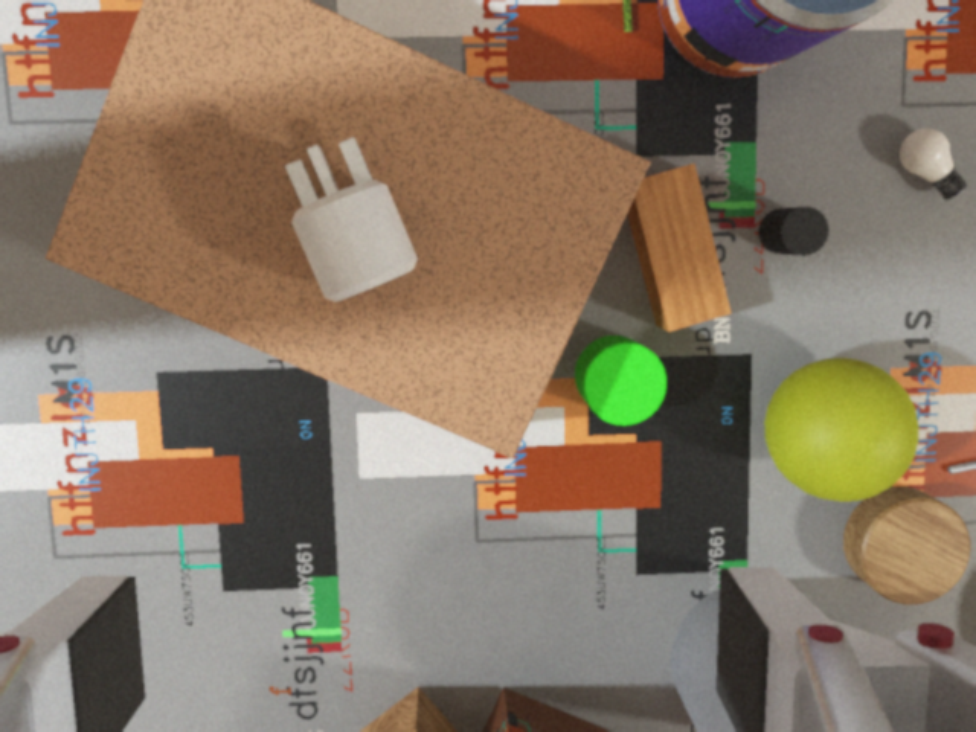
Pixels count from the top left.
* **claw tip to the cap at [793, 231] distance:** 31 cm
* **jaws-to-charger at [349, 227] translation:** 4 cm left, 7 cm up and 17 cm forward
* **the block at [677, 250] in-plane fingertip correction:** 10 cm right and 5 cm up
* **remaining stroke from fingertips to the cylinder at [906, 545]:** 27 cm
